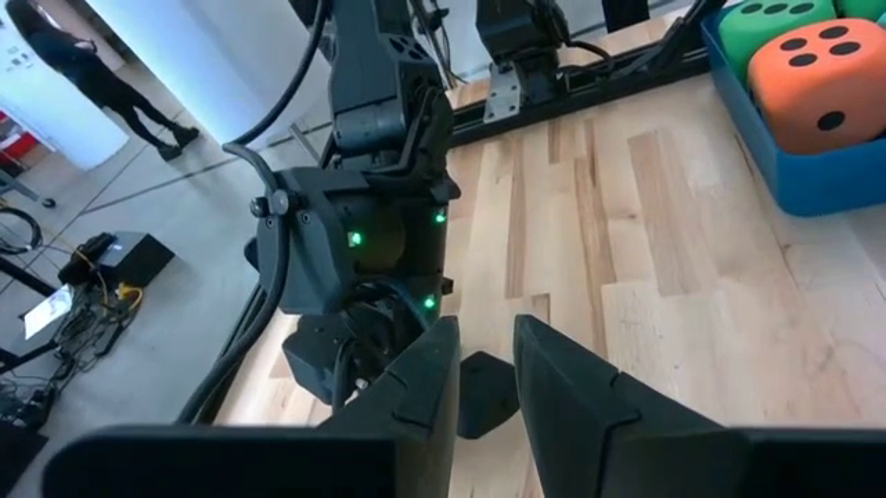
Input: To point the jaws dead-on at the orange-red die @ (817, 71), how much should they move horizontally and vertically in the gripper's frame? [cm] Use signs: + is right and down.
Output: (26.2, -7.0)
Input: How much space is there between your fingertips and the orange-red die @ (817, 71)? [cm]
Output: 37.4
